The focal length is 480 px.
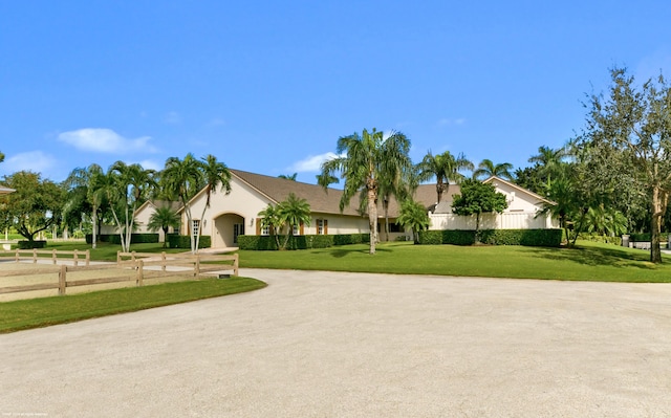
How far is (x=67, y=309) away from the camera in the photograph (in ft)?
38.4

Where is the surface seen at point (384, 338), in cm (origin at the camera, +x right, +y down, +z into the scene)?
(85, 227, 839)

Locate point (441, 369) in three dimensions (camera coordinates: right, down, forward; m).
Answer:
(1.43, 2.15, 6.46)

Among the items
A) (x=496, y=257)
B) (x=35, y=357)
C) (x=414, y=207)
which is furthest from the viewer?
(x=414, y=207)

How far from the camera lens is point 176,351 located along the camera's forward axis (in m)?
7.63

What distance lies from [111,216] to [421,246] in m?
42.0

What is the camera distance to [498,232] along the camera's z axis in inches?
1639

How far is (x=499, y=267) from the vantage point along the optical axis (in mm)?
24641

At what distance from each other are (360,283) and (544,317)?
8.67m

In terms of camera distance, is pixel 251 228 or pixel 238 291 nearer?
pixel 238 291

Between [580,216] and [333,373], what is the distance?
122 feet

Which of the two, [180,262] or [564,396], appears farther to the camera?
[180,262]

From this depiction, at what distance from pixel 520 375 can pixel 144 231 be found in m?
61.4

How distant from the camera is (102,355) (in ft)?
24.3

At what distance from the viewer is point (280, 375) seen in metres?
6.22

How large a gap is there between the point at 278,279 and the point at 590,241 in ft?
125

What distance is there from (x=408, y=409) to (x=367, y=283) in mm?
13266

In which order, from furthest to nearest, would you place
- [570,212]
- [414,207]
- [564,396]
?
[414,207], [570,212], [564,396]

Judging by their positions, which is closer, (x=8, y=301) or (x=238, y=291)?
(x=8, y=301)

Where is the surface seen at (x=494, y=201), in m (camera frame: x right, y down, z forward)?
(13.63, -0.63, 41.31)

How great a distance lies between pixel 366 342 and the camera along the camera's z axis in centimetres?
816

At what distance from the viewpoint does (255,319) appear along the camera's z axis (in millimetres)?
10562

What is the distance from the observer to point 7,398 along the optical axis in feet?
18.0
